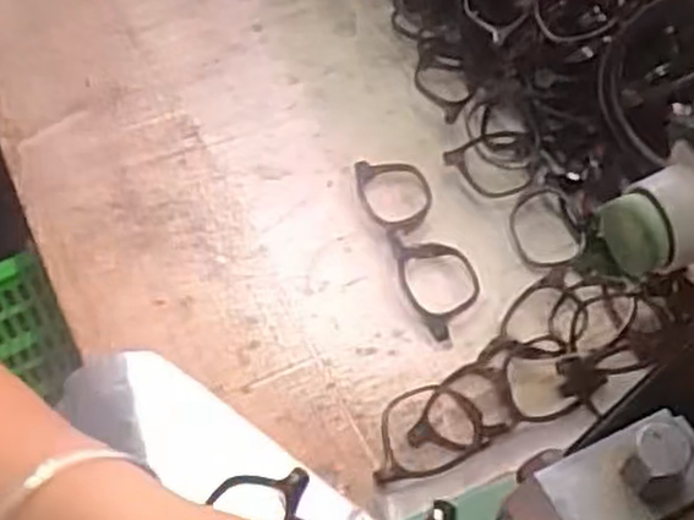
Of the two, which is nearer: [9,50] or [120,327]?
[120,327]

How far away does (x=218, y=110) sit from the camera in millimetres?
712

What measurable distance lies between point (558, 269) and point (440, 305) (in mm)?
86

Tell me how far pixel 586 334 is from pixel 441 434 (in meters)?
0.12

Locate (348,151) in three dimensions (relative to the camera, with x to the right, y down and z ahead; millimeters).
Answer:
(2, -84, 688)

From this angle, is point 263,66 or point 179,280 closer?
point 179,280

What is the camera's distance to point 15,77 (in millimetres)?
724

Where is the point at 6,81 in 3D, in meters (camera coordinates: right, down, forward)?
(-0.264, -0.140, 0.723)

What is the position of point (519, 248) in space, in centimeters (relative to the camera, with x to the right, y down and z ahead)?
(12.2, -0.8, 62.5)

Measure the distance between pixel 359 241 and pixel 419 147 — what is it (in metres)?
0.11

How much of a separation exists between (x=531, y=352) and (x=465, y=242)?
0.10 m

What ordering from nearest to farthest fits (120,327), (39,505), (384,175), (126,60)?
1. (39,505)
2. (120,327)
3. (384,175)
4. (126,60)

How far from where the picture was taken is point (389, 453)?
1.717ft

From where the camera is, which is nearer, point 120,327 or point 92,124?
point 120,327

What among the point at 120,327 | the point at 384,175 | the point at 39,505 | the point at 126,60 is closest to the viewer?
the point at 39,505

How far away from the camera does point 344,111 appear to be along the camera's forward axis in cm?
72.2

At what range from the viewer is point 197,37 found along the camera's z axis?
76.6 centimetres

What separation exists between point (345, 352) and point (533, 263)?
148 mm

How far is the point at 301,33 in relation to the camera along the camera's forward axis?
0.78 m

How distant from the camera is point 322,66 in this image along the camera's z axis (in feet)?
2.47

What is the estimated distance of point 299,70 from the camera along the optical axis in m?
0.74

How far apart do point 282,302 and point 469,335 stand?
125 mm

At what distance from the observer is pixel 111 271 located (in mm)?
610
